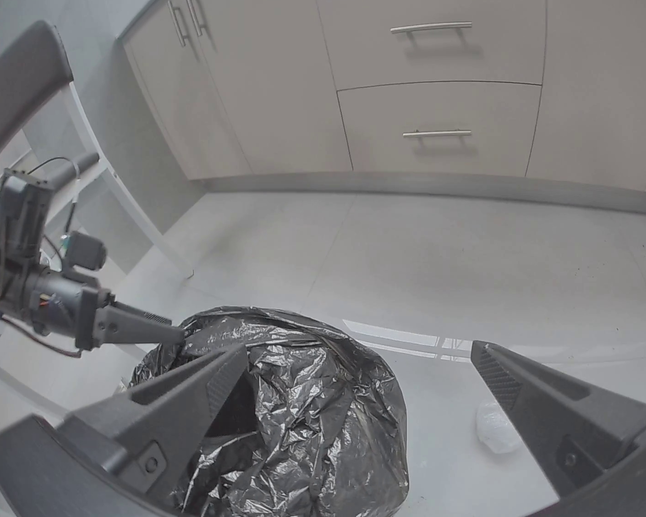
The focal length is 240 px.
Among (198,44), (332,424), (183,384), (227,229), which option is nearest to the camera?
(183,384)

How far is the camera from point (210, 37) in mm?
447

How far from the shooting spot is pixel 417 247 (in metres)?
0.535

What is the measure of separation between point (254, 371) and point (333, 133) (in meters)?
0.564

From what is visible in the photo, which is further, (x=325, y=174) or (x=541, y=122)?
(x=325, y=174)

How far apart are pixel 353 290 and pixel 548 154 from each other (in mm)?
546

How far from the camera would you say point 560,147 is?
1.078ft

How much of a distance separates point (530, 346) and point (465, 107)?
485 millimetres

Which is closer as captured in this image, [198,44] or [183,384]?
[183,384]

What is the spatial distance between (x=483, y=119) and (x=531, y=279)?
358 mm

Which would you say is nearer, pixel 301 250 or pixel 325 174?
pixel 301 250

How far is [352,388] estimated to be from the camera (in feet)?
0.502

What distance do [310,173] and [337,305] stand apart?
0.466 m

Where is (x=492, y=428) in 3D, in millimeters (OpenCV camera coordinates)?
(213, 236, 233)

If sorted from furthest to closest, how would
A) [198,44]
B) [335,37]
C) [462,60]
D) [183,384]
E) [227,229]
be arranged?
[227,229] → [198,44] → [335,37] → [462,60] → [183,384]

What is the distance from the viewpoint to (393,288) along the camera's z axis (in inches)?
19.04

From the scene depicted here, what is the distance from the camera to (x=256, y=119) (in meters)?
0.611

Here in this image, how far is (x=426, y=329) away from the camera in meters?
0.405

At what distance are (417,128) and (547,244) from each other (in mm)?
421

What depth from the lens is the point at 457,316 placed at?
40.0 centimetres

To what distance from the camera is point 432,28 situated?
280 mm

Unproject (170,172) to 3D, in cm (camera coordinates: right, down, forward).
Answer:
(-66.3, -34.5, 89.3)

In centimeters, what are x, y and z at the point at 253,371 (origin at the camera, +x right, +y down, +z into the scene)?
(-5.4, 8.7, 17.4)
